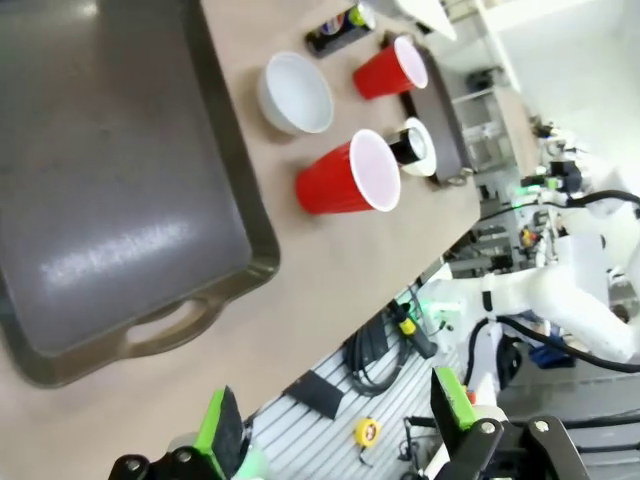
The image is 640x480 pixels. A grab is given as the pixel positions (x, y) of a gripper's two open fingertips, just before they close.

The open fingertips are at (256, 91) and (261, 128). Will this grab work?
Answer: No

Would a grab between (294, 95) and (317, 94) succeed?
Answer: Yes

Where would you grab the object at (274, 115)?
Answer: [[252, 52], [277, 90]]

